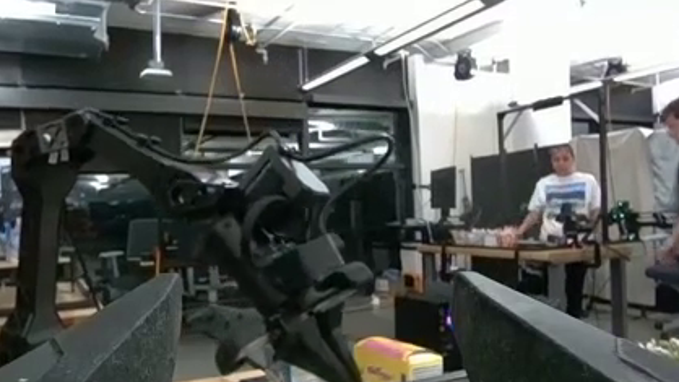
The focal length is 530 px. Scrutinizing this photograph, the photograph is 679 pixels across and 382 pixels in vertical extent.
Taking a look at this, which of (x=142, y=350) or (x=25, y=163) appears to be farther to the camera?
(x=25, y=163)

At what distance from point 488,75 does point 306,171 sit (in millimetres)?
4985

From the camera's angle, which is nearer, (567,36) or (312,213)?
(312,213)

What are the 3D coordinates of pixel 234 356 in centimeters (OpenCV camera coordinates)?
(-9.1, 14.3, 44.5)

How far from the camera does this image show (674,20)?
4729 mm

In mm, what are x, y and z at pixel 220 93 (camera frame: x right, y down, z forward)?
(-1102, -894, 4799)

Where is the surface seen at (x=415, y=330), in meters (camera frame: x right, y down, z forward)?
(0.491, 0.926, 3.549)

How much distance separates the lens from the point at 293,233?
502 millimetres

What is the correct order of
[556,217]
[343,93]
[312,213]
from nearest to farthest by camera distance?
[312,213]
[556,217]
[343,93]

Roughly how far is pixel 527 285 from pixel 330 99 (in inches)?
98.34

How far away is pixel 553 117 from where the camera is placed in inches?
189.29

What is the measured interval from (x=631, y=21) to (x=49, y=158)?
521.4 centimetres

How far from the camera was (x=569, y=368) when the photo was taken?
74mm

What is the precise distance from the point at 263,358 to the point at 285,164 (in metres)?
0.181

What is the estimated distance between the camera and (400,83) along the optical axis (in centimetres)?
523.5

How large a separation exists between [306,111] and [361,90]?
576mm

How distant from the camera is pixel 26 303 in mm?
605

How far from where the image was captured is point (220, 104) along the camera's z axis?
4.791m

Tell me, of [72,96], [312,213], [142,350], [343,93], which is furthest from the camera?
[343,93]

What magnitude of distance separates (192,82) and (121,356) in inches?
194.23

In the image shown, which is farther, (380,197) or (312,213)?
(380,197)

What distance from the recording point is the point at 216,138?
15.635 feet

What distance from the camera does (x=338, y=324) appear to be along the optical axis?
1.611 ft
